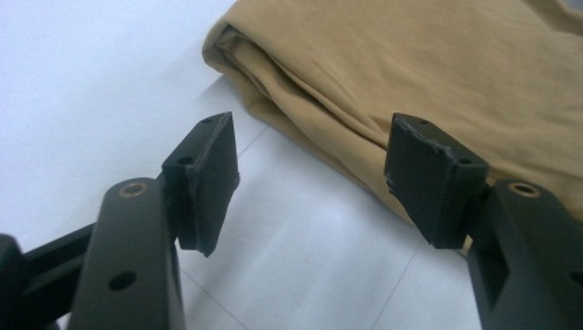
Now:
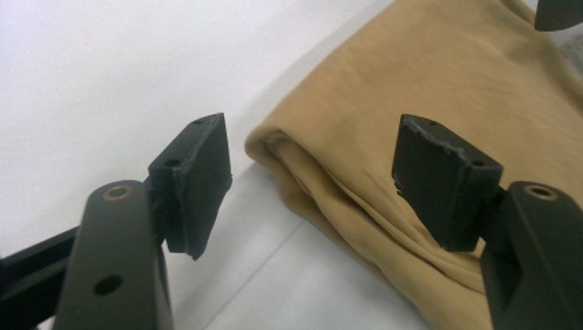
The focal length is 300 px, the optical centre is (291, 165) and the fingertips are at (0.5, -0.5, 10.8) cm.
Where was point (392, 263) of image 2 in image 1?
[353, 153]
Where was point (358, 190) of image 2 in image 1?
[306, 77]
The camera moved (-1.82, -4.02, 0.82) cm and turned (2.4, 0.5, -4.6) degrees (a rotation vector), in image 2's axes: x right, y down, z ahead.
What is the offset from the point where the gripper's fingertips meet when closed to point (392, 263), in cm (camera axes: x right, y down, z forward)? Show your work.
In image 1: (353, 153)
Lens distortion: small
With the camera's turn undone = (353, 153) rotated by (-2.4, -0.5, 4.6) degrees = (351, 170)
Shift in y = 170 - 263 = -93 px
Pixels from centre = 170 - 165 = 5 px
Depth = (focal length * move down - pixels from centre * move ahead) / shift = (300 * (-4.02) - 5 * 0.82) / (-93) = (-1206 - 4.1) / (-93) = -1210.1 / (-93) = 13.0 cm
Right of the camera = (x - centre x) * depth / focal length = (392 - 291) * 13.0 / 300 = 4.4 cm
Down from the camera = (y - centre y) * depth / focal length = (263 - 165) * 13.0 / 300 = 4.2 cm
From the fingertips = (right, down, depth) - fingertips = (4.4, 4.2, 13.0) - (0.5, -0.5, 10.8) = (3.9, 4.7, 2.2) cm
Between the fingers? no
